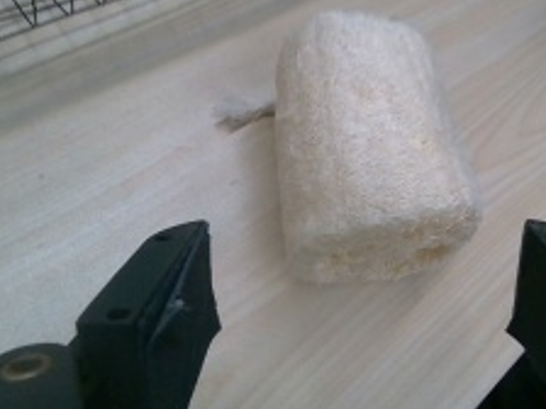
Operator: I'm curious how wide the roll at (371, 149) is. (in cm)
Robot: 5.7 centimeters
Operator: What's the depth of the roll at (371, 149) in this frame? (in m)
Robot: 0.152 meters
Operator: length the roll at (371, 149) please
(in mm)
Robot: 91 millimeters
